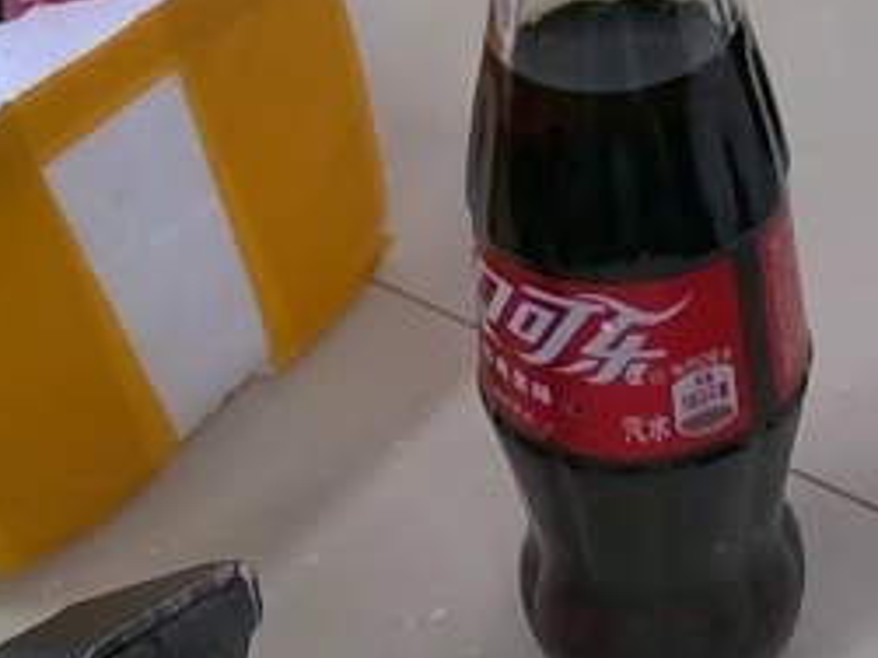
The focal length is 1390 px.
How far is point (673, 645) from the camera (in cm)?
25.7
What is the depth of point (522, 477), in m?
0.238
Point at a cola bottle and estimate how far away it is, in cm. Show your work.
Pixel: (648, 348)
Edge pixels: (474, 207), (785, 190)
Span in the image = √((785 - 474)² + (207 - 190)²) = 311 px
Real span ≈ 4.6 cm
Depth = focal length · real span / span in the image = 1390 · 4.6 / 311 = 20.6 cm
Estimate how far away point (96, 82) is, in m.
0.268
